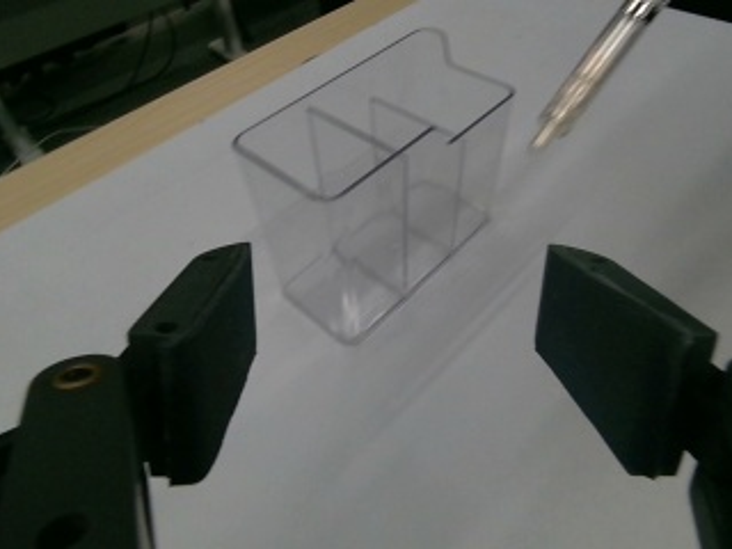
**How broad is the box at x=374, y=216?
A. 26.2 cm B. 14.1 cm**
B

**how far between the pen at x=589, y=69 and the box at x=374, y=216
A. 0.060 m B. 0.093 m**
B

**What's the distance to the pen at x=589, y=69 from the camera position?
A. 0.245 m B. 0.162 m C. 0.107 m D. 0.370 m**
B

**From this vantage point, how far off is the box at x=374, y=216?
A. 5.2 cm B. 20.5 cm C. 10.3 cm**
B

